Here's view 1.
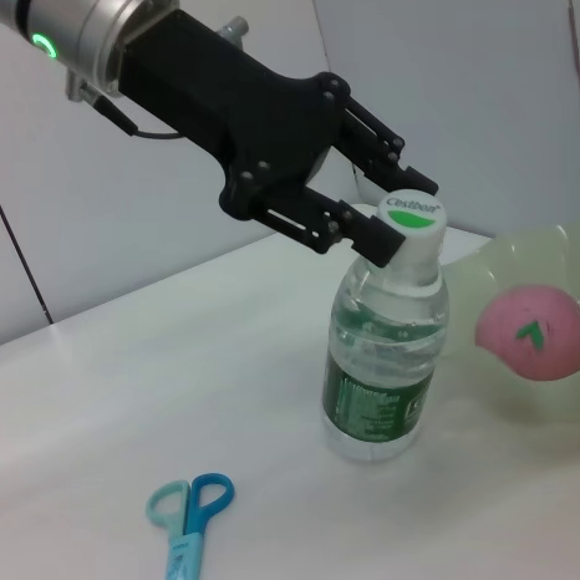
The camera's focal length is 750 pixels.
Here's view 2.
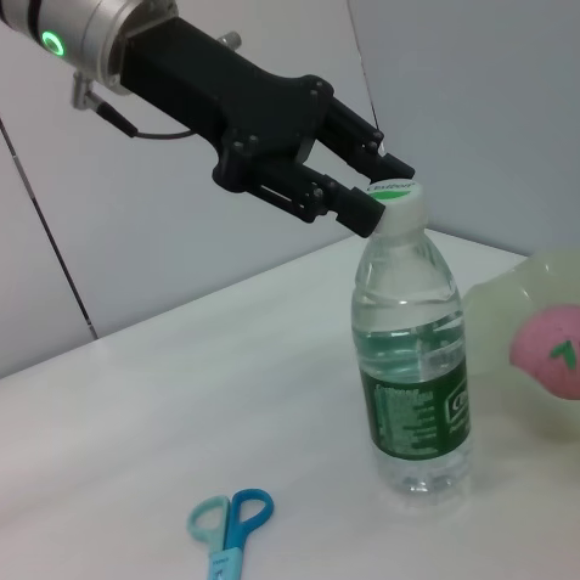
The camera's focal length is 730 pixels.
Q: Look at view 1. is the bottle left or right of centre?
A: Right
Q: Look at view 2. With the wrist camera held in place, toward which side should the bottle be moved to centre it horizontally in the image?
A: Left
